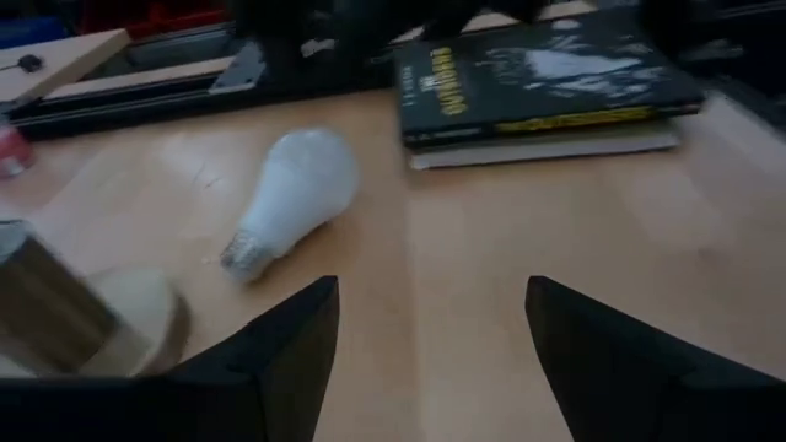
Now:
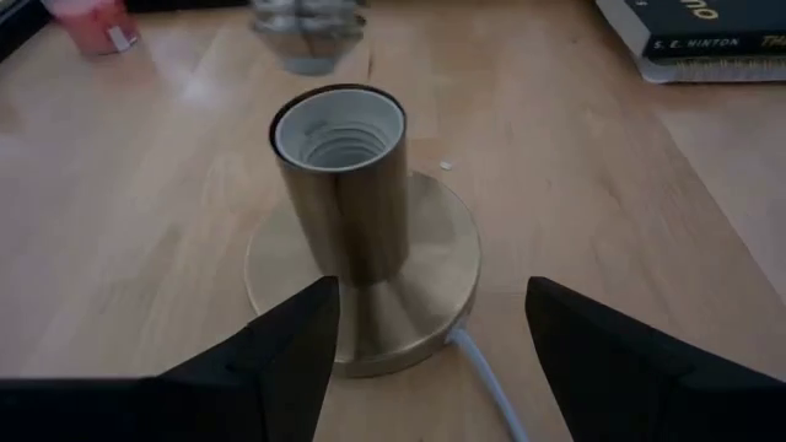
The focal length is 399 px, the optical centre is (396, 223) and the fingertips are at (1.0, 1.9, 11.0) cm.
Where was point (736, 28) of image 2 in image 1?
[471, 120]
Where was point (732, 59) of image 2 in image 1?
[477, 144]
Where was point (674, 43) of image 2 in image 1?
[423, 135]
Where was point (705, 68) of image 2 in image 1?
[456, 153]
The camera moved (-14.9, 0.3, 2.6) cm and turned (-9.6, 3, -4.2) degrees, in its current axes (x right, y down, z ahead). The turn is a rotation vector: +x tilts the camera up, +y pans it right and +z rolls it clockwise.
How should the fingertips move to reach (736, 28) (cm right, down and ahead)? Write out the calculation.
Same point in image 1: (471, 120)
Lens distortion: small
Corrected for the turn = (471, 120) rotated by (9.6, -3, 4.2) degrees = (463, 52)
Parallax in x = 463 − 736 = -273 px
Pixels from centre = 463 − 396 = 67 px
Depth = (focal length × move right − pixels from centre × move ahead) / parallax = (399 × (-14.9) − 67 × 2.6) / (-273) = (-5945.1 − 174.2) / (-273) = -6119.3 / (-273) = 22.4 cm
Right of the camera ≈ 19.4 cm
Down from the camera ≈ -11.1 cm
From the fingertips = (right, down, depth) − fingertips = (19.4, -11.1, 22.4) − (1.0, 1.9, 11.0) = (18.4, -13.0, 11.4) cm
Would the fingertips close on that exact spot? no
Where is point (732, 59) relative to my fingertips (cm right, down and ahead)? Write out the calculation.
Same point in image 1: (477, 144)
Lens distortion: small
Corrected for the turn = (477, 144) rotated by (9.6, -3, 4.2) degrees = (467, 78)
Parallax in x = 467 − 732 = -265 px
Pixels from centre = 467 − 396 = 71 px
Depth = (focal length × move right − pixels from centre × move ahead) / parallax = (399 × (-14.9) − 71 × 2.6) / (-265) = (-5945.1 − 184.6) / (-265) = -6129.7 / (-265) = 23.1 cm
Right of the camera ≈ 19.7 cm
Down from the camera ≈ -9.7 cm
From the fingertips = (right, down, depth) − fingertips = (19.7, -9.7, 23.1) − (1.0, 1.9, 11.0) = (18.7, -11.6, 12.1) cm
Would the fingertips close on that exact spot? no
